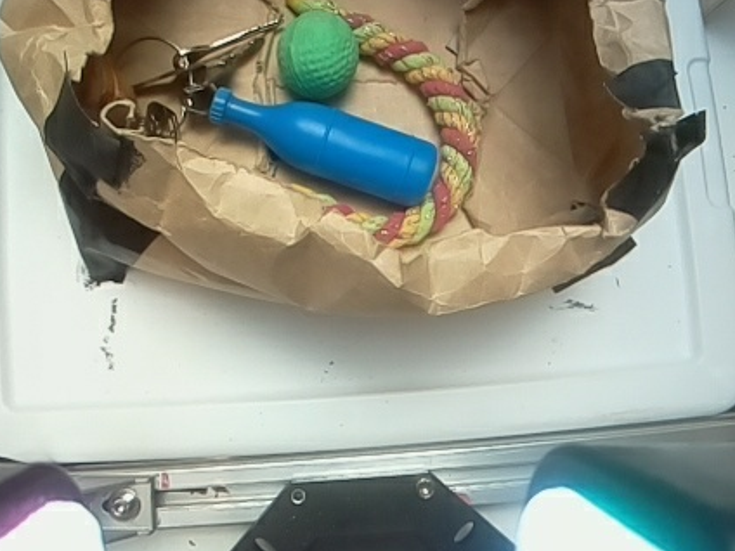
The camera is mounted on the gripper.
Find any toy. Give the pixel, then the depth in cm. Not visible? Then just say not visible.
(328, 144), 27.0 centimetres

